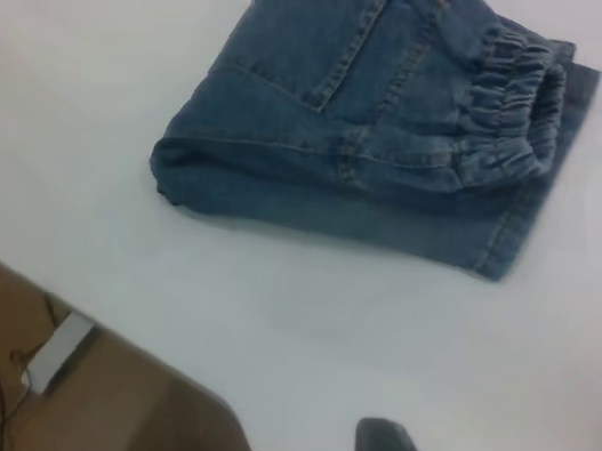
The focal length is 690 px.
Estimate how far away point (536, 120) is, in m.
0.44
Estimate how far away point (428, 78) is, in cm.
48.2
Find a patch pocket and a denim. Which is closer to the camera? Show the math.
Patch pocket: pixel (301, 45), depth ≈ 52.4 cm
Denim: pixel (410, 126), depth ≈ 47.3 cm
Compare the depths: 47.3 < 52.4
Closer: denim
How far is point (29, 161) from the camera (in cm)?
55.2
